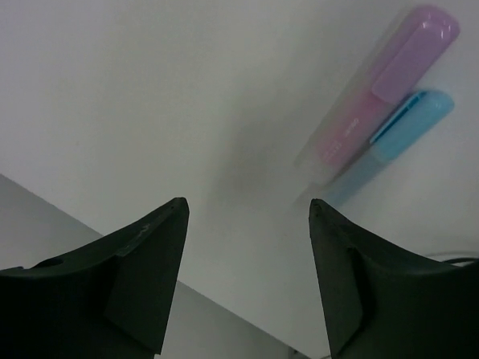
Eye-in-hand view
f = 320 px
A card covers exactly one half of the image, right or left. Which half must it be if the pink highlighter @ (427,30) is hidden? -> right
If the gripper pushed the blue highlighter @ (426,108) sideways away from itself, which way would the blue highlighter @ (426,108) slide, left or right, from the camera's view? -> right
